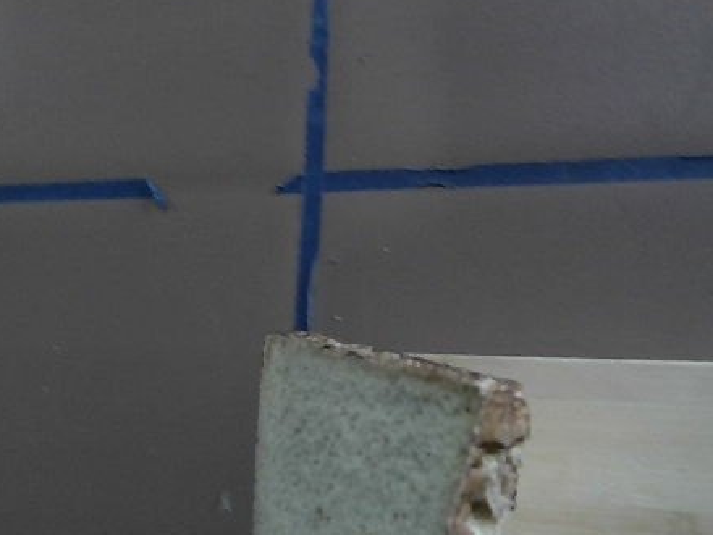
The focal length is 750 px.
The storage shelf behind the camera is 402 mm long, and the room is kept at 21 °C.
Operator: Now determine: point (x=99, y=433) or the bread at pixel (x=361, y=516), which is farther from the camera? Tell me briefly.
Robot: Point (x=99, y=433) is farther.
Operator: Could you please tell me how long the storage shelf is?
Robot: 402 mm
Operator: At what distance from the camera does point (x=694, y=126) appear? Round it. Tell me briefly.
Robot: That's 32cm.
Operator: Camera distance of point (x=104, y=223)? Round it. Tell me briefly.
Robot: That's 41cm.
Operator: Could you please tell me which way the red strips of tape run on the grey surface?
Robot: The tape is blue, not red, with strips running roughly vertically and horizontally.
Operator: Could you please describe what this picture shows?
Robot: A pale, speckled piece of what looks like bread with a brown crust is at the bottom, in front of a light wooden surface and a grey surface marked with strips of blue tape.
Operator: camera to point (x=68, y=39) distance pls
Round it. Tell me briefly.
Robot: About 45cm.
